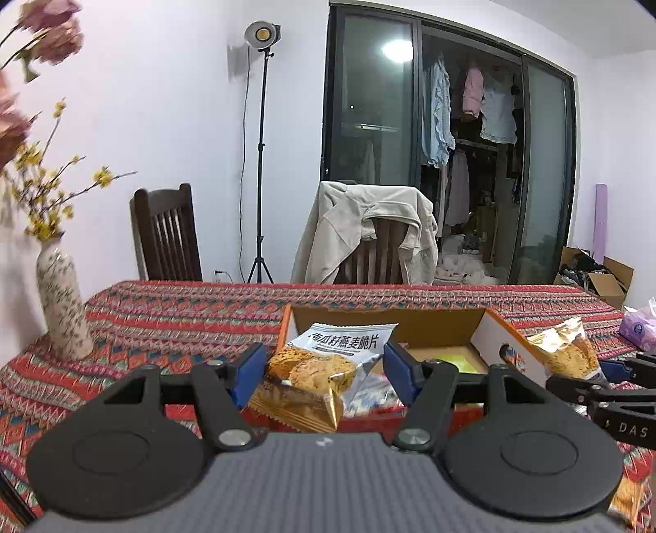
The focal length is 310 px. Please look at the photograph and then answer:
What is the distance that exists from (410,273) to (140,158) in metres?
1.119

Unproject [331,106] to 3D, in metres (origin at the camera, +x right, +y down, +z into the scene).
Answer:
(0.042, -1.108, 1.827)

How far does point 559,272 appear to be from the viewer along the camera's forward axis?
2228 mm

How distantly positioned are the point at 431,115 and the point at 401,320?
98.35 inches

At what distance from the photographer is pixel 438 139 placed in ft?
7.843

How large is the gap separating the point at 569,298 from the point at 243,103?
1.861m

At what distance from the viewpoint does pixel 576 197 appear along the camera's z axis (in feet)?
6.745

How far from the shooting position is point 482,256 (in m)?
3.728

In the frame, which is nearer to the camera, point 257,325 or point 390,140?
point 257,325

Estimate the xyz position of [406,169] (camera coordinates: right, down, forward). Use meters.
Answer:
(0.577, -0.739, 2.040)

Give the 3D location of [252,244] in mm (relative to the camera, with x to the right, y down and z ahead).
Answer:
(-455, -182, 1871)

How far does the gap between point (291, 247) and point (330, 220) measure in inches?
30.18

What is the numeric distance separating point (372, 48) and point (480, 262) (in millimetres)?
2728

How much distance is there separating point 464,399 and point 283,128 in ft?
6.264

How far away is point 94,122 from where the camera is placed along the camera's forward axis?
49.6 cm

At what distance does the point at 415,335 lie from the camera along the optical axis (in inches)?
18.51

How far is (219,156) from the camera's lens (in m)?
1.438

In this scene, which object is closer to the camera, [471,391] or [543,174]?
[471,391]

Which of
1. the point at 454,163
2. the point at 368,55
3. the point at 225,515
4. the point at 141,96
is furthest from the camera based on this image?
the point at 454,163

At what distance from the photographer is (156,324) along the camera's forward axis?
1.632 feet

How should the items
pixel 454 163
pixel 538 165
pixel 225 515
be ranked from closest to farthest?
pixel 225 515, pixel 538 165, pixel 454 163

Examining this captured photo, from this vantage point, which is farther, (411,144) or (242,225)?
(411,144)

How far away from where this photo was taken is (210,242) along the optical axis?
1.408 m
